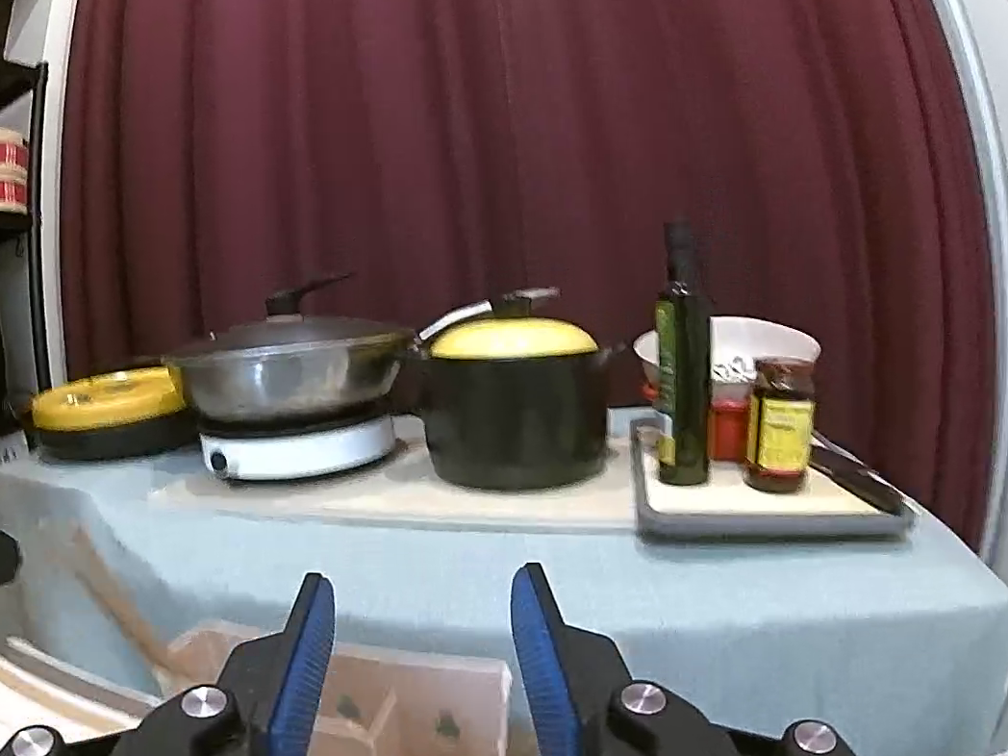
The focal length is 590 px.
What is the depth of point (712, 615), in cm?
41.4
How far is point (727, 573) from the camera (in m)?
0.445
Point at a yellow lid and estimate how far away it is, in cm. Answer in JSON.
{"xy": [480, 339], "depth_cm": 60.9}
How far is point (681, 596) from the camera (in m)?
0.439
